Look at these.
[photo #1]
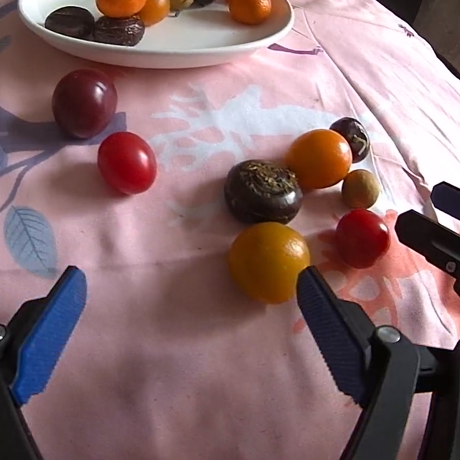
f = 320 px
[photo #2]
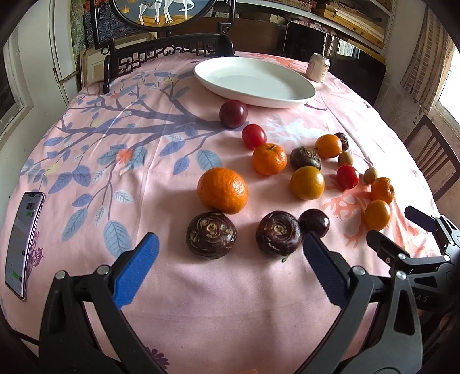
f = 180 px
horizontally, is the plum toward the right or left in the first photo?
left
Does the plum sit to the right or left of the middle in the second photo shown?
right
